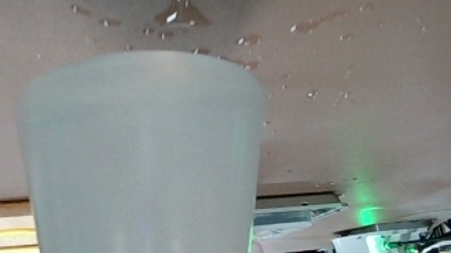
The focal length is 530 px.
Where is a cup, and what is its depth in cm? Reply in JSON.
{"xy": [142, 140], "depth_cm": 11.8}
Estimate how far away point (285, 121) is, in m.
0.375
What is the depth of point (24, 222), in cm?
54.3
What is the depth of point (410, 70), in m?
0.306
